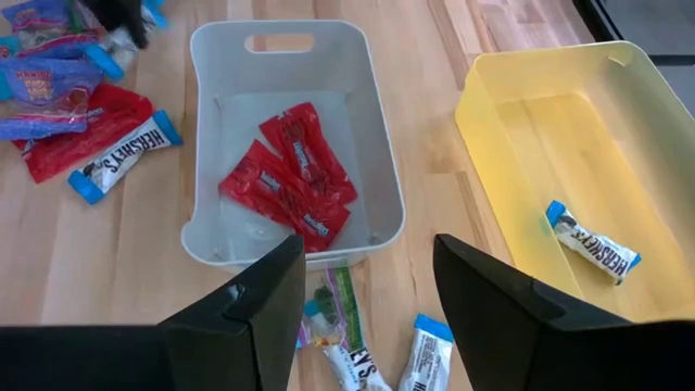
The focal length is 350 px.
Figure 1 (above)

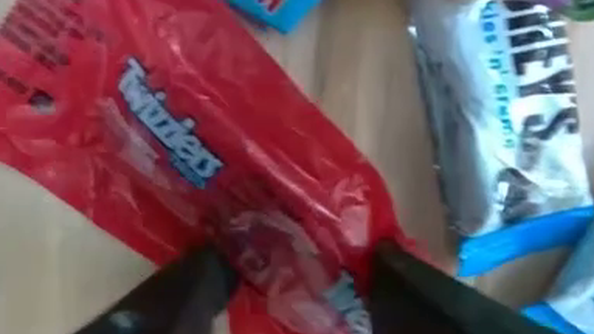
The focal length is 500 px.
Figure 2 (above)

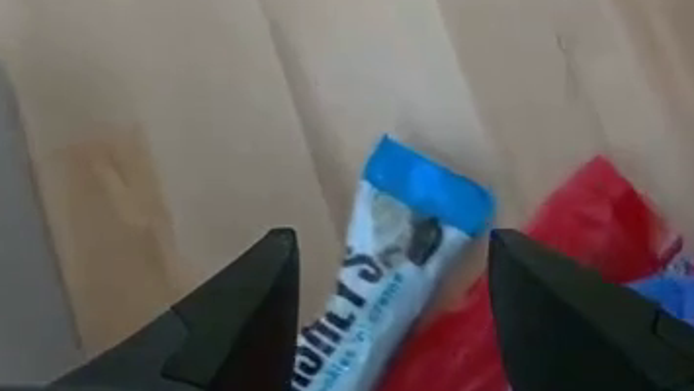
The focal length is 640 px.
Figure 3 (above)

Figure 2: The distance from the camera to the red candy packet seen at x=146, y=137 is 0.082 metres.
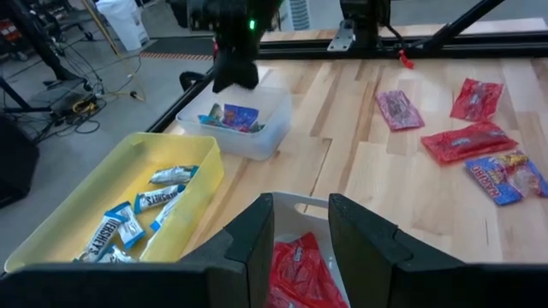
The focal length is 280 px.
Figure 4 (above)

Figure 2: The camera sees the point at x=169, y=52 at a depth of 0.080 metres.
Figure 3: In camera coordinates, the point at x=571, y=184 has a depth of 0.167 metres.
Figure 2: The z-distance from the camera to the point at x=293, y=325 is 0.090 metres.
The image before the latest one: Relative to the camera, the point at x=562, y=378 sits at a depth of 0.081 metres.
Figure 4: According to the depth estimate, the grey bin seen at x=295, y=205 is 0.315 metres from the camera.
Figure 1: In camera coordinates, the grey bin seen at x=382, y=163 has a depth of 0.262 metres.
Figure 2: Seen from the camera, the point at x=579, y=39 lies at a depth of 0.107 metres.
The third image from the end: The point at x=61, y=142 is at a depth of 0.082 metres.
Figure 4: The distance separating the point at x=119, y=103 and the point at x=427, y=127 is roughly 2.910 metres.
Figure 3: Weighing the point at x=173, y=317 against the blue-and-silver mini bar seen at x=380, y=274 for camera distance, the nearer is the point at x=173, y=317.
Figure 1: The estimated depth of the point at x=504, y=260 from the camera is 0.305 metres.
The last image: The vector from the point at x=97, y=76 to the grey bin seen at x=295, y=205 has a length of 3.682 metres.
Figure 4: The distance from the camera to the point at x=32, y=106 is 2.733 metres.
